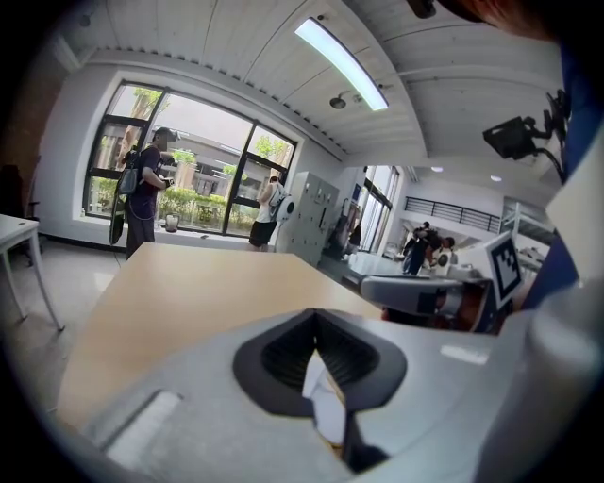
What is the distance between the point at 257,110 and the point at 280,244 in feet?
7.286

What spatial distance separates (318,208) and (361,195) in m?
2.562

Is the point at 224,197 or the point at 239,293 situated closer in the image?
the point at 239,293

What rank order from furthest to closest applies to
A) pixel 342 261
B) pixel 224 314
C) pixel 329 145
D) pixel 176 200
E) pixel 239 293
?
pixel 342 261 → pixel 329 145 → pixel 176 200 → pixel 239 293 → pixel 224 314

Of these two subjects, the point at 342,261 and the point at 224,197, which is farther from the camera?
the point at 342,261

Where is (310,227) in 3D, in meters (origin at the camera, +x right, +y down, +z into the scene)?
(0.083, -0.199, 2.490)

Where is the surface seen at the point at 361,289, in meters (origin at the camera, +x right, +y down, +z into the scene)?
(0.052, 0.047, 0.124)

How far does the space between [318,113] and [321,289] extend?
2543 millimetres

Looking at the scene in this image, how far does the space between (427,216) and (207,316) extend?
26.193 ft

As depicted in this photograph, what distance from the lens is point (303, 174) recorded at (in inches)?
86.95

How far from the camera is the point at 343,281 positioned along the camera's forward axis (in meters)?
2.542

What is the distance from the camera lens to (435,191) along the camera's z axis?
5.062m

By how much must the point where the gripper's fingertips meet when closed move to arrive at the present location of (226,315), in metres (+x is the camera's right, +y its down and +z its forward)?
(-0.227, 0.158, 0.223)

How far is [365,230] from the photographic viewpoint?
5.113 metres

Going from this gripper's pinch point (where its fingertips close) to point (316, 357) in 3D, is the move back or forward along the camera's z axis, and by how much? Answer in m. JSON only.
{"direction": "forward", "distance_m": 0.161}

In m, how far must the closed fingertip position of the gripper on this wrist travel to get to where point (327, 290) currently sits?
0.606

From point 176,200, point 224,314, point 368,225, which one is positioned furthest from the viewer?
point 368,225

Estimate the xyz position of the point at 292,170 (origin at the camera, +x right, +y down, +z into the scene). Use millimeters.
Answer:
(-263, -1277, 2464)

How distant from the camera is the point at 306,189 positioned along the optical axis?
2.196 metres

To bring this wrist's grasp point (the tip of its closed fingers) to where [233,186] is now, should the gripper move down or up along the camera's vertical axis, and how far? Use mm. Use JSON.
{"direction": "up", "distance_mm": 918}

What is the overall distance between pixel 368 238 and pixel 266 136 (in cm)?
492.3

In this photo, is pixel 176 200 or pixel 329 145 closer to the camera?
pixel 176 200

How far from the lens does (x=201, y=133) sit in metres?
1.556

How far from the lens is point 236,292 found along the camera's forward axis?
447mm

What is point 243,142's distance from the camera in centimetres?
199.7

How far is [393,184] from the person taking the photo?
18.057ft

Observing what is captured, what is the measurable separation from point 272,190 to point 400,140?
2.238 meters
